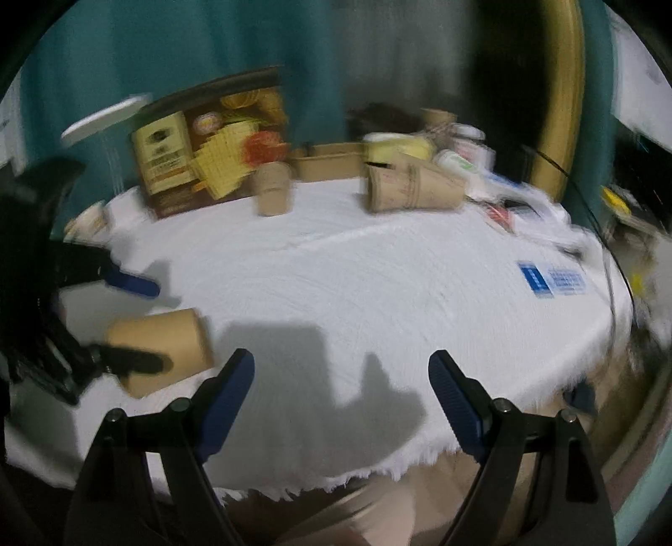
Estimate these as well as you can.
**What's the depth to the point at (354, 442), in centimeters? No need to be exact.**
Maybe 15 centimeters.

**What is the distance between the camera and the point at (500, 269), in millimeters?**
About 273 millimeters.

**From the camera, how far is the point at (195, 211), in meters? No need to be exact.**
Somewhere near 0.48 meters.

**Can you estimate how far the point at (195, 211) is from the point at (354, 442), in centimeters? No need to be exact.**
It comes to 53 centimeters.

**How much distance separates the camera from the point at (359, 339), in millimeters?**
221 millimeters, roughly.

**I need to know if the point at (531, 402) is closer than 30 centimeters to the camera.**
Yep.

